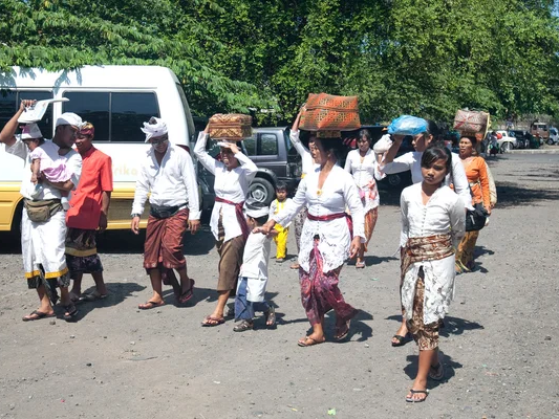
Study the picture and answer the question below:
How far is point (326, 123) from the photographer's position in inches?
277

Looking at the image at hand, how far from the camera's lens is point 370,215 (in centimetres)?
1118

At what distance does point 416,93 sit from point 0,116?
11082mm

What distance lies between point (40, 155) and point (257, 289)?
233 cm

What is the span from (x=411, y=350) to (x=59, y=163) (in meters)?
3.56

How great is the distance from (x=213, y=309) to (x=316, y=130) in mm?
2386

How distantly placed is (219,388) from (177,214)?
2.65m

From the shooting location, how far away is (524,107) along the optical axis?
2724 centimetres

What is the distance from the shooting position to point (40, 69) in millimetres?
11637

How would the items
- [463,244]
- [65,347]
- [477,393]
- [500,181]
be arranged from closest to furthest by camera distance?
[477,393]
[65,347]
[463,244]
[500,181]

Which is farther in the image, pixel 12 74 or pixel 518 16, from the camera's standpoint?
pixel 518 16

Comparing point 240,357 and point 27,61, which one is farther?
point 27,61

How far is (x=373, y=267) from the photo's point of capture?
433 inches

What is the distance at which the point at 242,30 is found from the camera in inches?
743

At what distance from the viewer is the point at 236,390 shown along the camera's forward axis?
5.91 m

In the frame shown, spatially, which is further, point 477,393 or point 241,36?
point 241,36

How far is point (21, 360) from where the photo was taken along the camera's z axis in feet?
21.8

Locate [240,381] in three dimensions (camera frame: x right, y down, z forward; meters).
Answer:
(-0.28, 1.25, 6.09)

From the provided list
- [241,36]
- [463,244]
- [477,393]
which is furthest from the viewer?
[241,36]

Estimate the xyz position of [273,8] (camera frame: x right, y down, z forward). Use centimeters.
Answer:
(-14, -444, 1855)

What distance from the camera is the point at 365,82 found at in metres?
19.0

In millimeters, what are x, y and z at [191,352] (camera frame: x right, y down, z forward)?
(-722, 1173, 6865)

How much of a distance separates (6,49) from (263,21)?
8.07m
